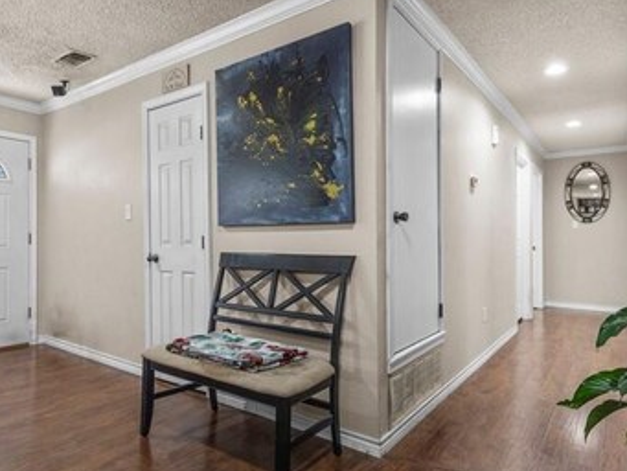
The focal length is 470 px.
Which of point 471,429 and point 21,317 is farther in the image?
point 21,317

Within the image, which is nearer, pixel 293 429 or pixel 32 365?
pixel 293 429

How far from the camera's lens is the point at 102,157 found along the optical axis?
3.82m

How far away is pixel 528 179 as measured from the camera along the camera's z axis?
573cm

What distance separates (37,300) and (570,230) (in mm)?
6512

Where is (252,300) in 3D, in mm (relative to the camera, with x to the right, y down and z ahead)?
(-348, 377, 2643)

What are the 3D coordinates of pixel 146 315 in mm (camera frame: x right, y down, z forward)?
(-1215, 587, 3349)

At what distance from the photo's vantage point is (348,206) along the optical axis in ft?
7.53

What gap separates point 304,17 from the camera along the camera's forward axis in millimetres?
2492

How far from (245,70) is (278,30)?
0.93ft

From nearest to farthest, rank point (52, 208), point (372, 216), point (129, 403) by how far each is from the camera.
point (372, 216), point (129, 403), point (52, 208)

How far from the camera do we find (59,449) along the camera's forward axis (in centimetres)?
219

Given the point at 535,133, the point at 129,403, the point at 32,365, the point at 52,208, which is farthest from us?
the point at 535,133

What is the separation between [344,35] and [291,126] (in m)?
0.50

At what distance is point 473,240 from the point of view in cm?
359

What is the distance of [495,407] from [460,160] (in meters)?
1.64

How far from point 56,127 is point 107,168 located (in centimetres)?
103

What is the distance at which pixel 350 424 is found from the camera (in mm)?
2269

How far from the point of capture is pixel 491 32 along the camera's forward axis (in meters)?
2.94

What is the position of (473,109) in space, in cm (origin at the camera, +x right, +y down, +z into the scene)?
(119, -93, 359)

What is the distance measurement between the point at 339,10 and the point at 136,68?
181 cm

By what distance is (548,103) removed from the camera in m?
4.47

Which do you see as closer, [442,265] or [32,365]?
[442,265]
